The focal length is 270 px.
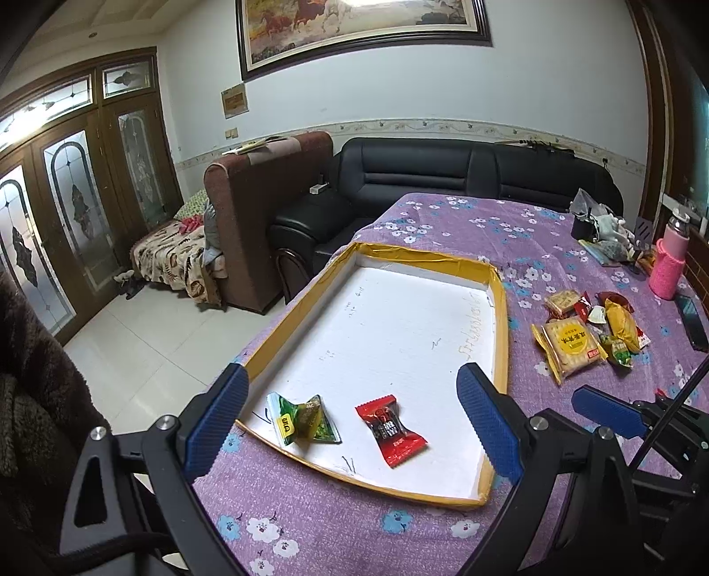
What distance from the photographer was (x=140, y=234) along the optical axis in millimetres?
2214

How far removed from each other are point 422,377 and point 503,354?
0.281 ft

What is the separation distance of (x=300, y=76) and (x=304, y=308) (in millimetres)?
2021

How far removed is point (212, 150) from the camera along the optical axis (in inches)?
85.61

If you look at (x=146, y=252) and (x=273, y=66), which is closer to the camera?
(x=273, y=66)

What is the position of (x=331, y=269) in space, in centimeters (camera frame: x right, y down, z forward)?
(-2.7, -3.1, 36.6)

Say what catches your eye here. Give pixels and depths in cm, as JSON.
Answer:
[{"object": "yellow-rimmed tray", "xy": [500, 310], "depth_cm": 29.0}, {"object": "desk", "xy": [399, 523], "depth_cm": 14.7}, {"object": "red candy", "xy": [392, 430], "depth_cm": 20.7}, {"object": "green packet", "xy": [306, 419], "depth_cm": 20.9}]

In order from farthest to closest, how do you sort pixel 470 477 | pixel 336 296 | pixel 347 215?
1. pixel 347 215
2. pixel 336 296
3. pixel 470 477

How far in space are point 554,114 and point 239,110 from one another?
2.396 m

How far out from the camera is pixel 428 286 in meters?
0.386

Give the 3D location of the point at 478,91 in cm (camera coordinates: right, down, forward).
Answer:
(76.7, -121.8, 118.7)

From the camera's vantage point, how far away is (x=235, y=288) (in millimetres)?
1504

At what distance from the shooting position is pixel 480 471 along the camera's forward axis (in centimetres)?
17.0

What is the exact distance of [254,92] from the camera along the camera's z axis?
1691 millimetres

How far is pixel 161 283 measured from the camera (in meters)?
2.017

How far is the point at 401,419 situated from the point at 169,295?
2.226m

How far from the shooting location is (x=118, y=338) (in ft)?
4.870

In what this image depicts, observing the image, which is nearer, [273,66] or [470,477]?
[470,477]
